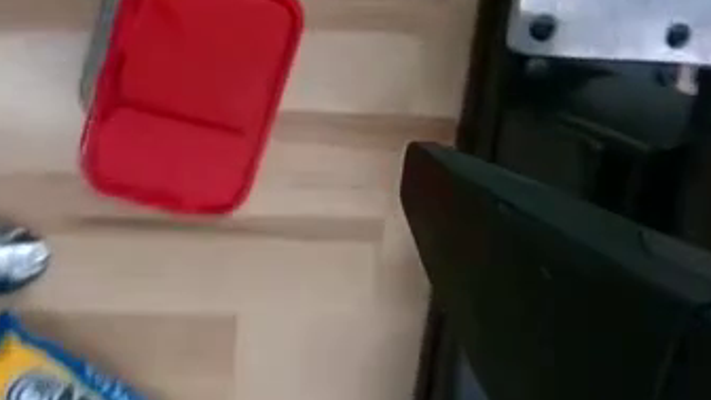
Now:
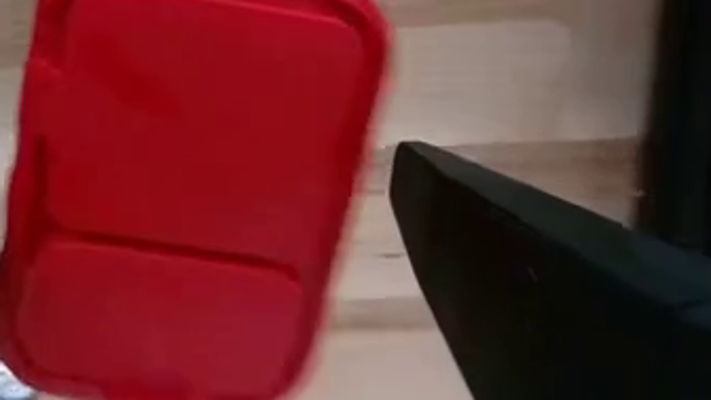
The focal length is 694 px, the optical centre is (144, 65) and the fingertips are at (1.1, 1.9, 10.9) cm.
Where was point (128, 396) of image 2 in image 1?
[149, 199]
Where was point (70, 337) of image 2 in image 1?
[123, 161]
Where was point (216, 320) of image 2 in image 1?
[201, 161]
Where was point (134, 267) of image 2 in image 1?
[161, 126]
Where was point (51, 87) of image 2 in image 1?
[131, 23]
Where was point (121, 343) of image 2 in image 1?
[148, 168]
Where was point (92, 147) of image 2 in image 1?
[149, 57]
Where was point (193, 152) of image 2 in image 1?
[200, 65]
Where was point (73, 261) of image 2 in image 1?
[129, 120]
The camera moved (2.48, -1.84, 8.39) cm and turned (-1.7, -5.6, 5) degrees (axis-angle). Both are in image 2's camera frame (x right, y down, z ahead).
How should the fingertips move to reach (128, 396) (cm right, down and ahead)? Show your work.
In image 1: (149, 199)
Lens distortion: small
Without the rotation = (149, 199) rotated by (1.7, 5.6, -5) degrees = (228, 175)
Shift in y = 175 - 396 = -221 px
Pixels from centre = 175 - 65 = 110 px
Depth = (focal length * move down - pixels from centre * move ahead) / shift = (694 * (-1.84) - 110 * 8.39) / (-221) = (-1276.96 - 922.9) / (-221) = -2199.86 / (-221) = 10.0 cm
Right of the camera = (x - centre x) * depth / focal length = (128 - 144) * 10.0 / 694 = -0.2 cm
Down from the camera = (y - centre y) * depth / focal length = (396 - 65) * 10.0 / 694 = 4.8 cm
Offset = (right, down, depth) - fingertips = (-0.2, 4.8, 10.0) - (1.1, 1.9, 10.9) = (-1.3, 2.9, -0.9) cm
Between the fingers? no
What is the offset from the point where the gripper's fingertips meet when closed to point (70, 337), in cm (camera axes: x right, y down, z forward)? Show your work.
In image 1: (123, 161)
Lens distortion: small
Without the rotation = (123, 161) rotated by (1.7, 5.6, -5) degrees = (198, 139)
Shift in y = 139 - 337 = -198 px
Pixels from centre = 139 - 65 = 74 px
Depth = (focal length * move down - pixels from centre * move ahead) / shift = (694 * (-1.84) - 74 * 8.39) / (-198) = (-1276.96 - 620.86) / (-198) = -1897.82 / (-198) = 9.6 cm
Right of the camera = (x - centre x) * depth / focal length = (70 - 144) * 9.6 / 694 = -1.0 cm
Down from the camera = (y - centre y) * depth / focal length = (337 - 65) * 9.6 / 694 = 3.8 cm
Offset = (right, down, depth) - fingertips = (-1.0, 3.8, 9.6) - (1.1, 1.9, 10.9) = (-2.1, 1.9, -1.3) cm
Between the fingers? maybe
